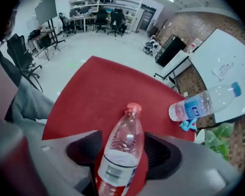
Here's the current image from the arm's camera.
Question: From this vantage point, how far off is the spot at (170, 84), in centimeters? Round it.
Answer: Roughly 137 centimeters.

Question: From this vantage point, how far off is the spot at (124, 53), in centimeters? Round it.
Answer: Roughly 160 centimeters.

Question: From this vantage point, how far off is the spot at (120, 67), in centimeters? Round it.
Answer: Roughly 21 centimeters.

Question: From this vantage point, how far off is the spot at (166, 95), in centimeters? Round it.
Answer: Roughly 22 centimeters.

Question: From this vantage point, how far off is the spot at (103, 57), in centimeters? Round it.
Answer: Roughly 134 centimeters.

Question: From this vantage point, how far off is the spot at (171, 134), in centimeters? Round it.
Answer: Roughly 17 centimeters.

